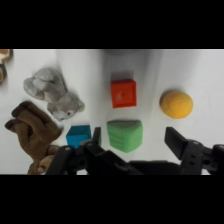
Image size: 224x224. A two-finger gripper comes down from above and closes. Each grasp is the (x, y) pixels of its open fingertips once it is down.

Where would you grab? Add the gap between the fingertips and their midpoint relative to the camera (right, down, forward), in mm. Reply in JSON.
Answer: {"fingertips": [[107, 94], [138, 91]], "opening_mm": 80, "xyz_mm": [26, -53, 306]}

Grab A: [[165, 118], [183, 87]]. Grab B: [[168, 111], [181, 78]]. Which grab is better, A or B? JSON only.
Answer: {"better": "A", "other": "finger_hits_object"}

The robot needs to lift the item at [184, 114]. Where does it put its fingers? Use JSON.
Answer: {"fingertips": [[164, 118], [187, 88]]}

